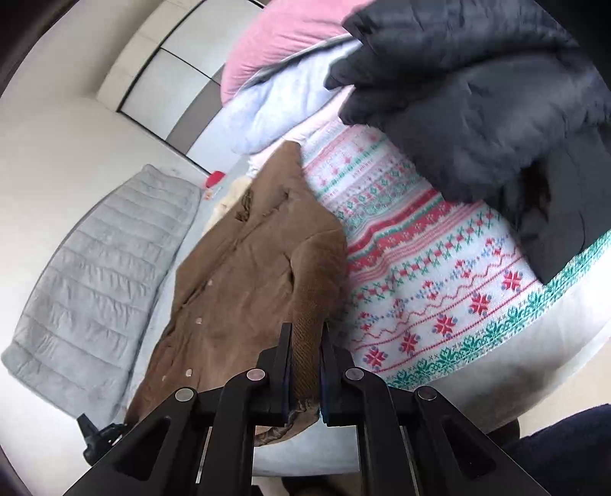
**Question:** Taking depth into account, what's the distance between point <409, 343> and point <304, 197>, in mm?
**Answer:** 257mm.

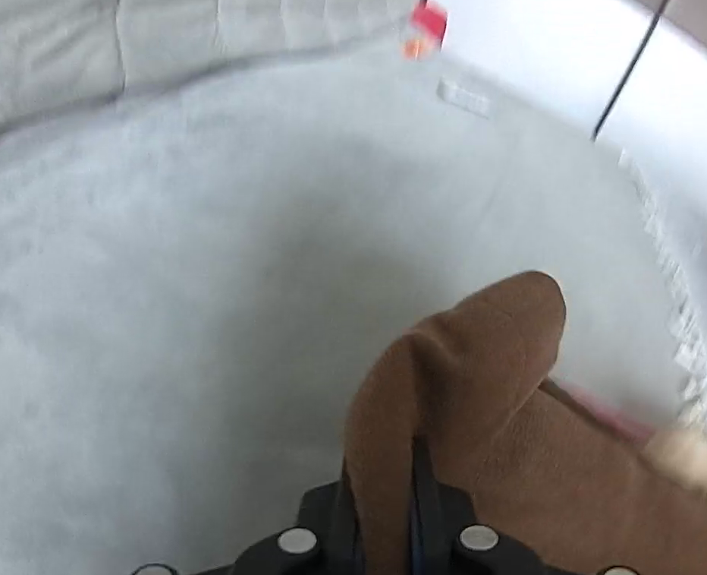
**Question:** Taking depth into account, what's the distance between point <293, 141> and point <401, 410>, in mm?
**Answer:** 363mm.

